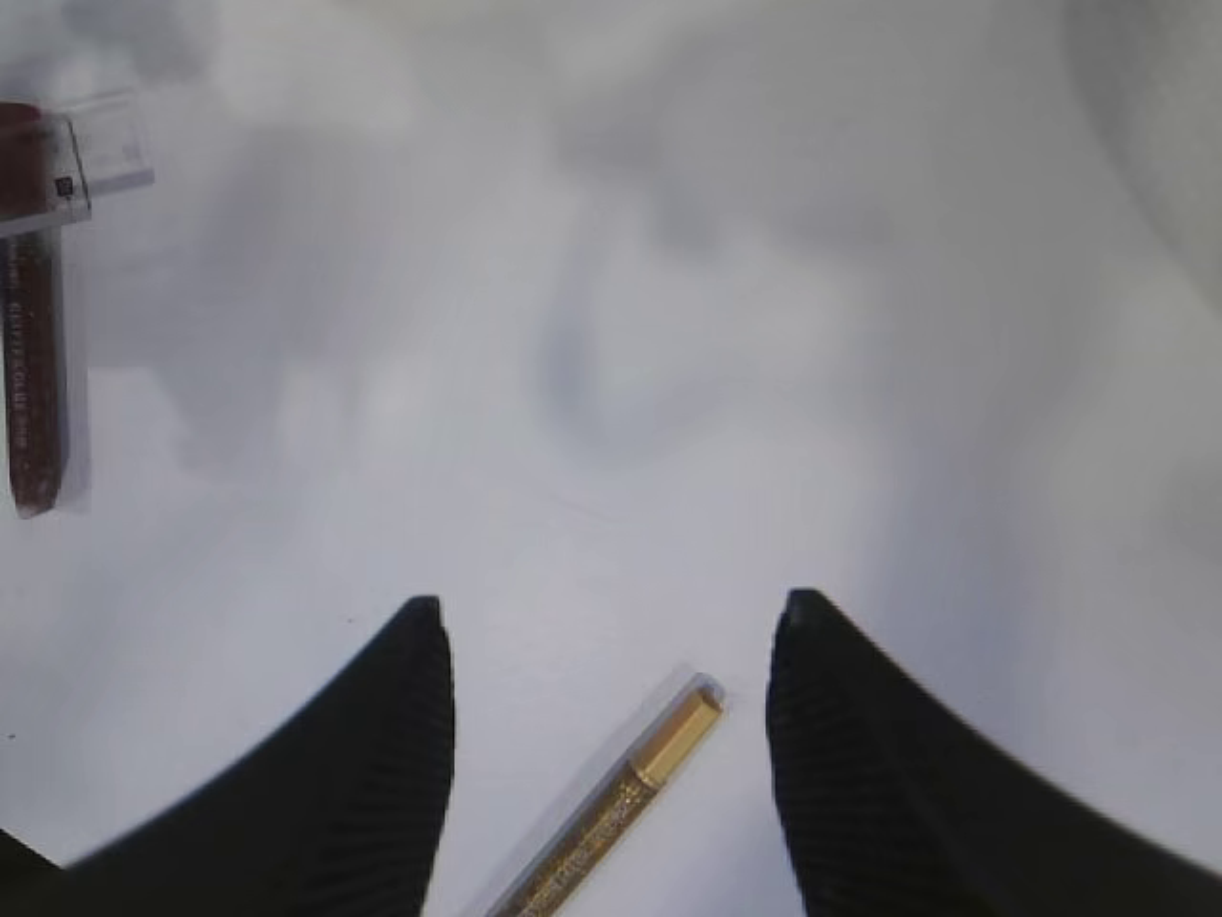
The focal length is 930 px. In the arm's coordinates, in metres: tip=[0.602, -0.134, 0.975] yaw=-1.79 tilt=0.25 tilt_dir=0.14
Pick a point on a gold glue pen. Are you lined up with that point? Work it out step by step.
Gold glue pen: at (623, 810)
Going straight down, the gripper lands at: (645, 393)
Offset right in the image ≈ -0.006 m
Offset up in the image ≈ -0.134 m
Image right, in the arm's axes = (cos(yaw), sin(yaw)) = (cos(-1.79), sin(-1.79)) = (-0.217, -0.976)
Image up, in the arm's axes = (-sin(yaw), cos(yaw)) = (0.976, -0.217)
Move = offset right · image right + offset up · image up = -0.006 · (-0.217, -0.976) + (-0.134) · (0.976, -0.217) = (-0.129, 0.035) m
New position = tip + move = (0.602, -0.134) + (-0.129, 0.035) = (0.473, -0.099) m
Length of the move = √((-0.129)² + 0.035²) = 0.134 m
Lined up (within 0.02 m)? 0.134 ≥ 0.02, so no
